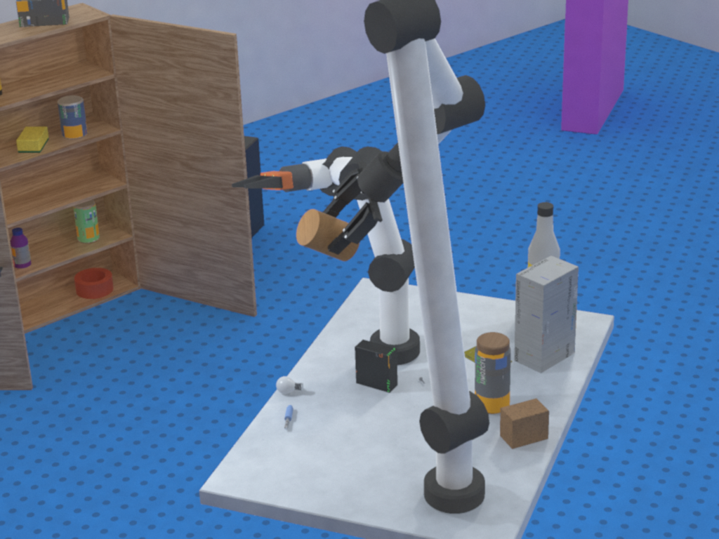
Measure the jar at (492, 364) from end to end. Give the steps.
True size: about 14.4 cm
Opposite edges: (492, 332), (492, 413)
Size in pixels = 413 - 332 = 81 px
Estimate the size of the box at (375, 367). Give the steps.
True size: about 8.5 cm
Opposite edges: (375, 343), (376, 388)
Size in pixels = sqrt((376 - 375)^2 + (388 - 343)^2) = 45 px
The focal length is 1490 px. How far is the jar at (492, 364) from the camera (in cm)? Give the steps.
Depth = focal length * true size / size in pixels = 1490 * 14.4 / 81 = 264.9 cm
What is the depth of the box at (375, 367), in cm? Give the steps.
Depth = focal length * true size / size in pixels = 1490 * 8.5 / 45 = 281.4 cm
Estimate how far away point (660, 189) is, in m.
5.152
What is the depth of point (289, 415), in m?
2.595
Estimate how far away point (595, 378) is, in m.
4.099
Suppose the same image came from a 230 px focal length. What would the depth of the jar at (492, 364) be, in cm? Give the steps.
Depth = focal length * true size / size in pixels = 230 * 14.4 / 81 = 40.9 cm
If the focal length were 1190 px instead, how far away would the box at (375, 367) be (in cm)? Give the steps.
Depth = focal length * true size / size in pixels = 1190 * 8.5 / 45 = 224.8 cm
